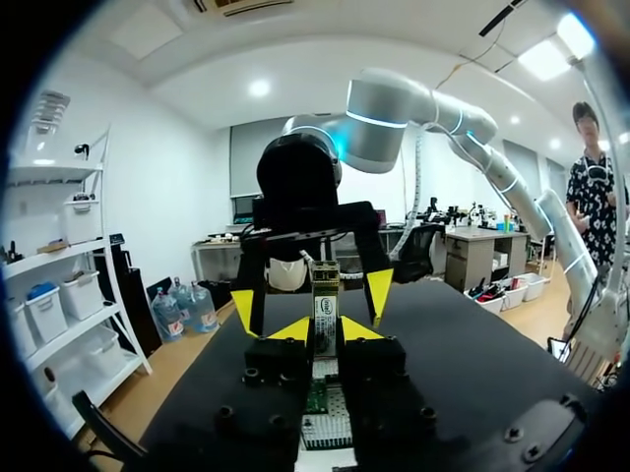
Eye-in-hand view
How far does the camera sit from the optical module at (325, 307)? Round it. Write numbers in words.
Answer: Ten centimetres.
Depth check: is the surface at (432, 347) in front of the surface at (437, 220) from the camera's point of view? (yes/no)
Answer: Yes.
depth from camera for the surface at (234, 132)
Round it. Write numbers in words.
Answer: Two hundred ninety-five centimetres.
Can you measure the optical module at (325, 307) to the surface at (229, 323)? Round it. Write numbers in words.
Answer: Forty-eight centimetres.
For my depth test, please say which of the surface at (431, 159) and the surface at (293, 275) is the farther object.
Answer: The surface at (431, 159).
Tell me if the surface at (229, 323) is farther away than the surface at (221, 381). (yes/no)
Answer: Yes.
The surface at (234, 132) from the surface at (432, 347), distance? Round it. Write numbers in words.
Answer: Three hundred seventy-seven centimetres.
